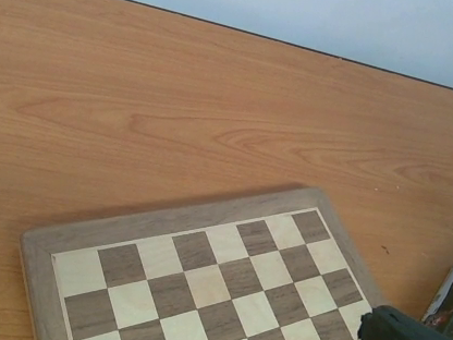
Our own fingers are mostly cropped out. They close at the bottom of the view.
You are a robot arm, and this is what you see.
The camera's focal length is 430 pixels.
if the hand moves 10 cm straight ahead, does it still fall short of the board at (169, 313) yes
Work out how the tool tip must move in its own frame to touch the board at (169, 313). left by 0.4 cm / down by 14.4 cm / forward by 16.5 cm
